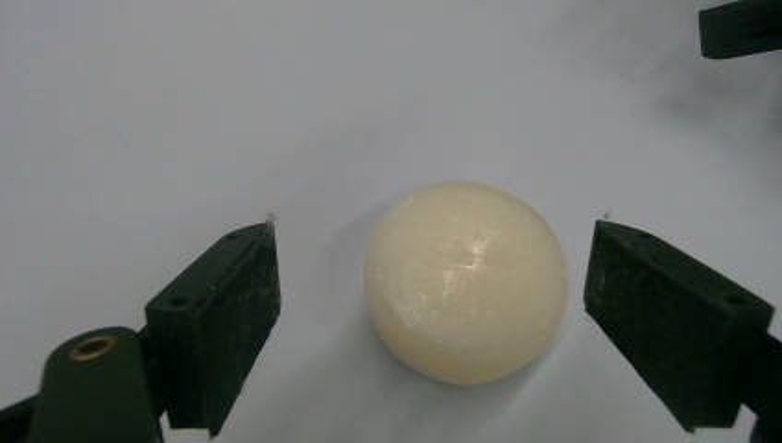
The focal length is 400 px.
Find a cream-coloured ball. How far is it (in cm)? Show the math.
Location: (465, 268)
Endpoints: (421, 193), (510, 371)
Size in pixels = sqrt((510 - 421)^2 + (371 - 193)^2) = 199 px
Actual size: about 6.3 cm
Depth = focal length * actual size / size in pixels = 400 * 6.3 / 199 = 12.7 cm
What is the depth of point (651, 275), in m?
0.076
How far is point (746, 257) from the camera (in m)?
0.167
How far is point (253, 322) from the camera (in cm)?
8.3
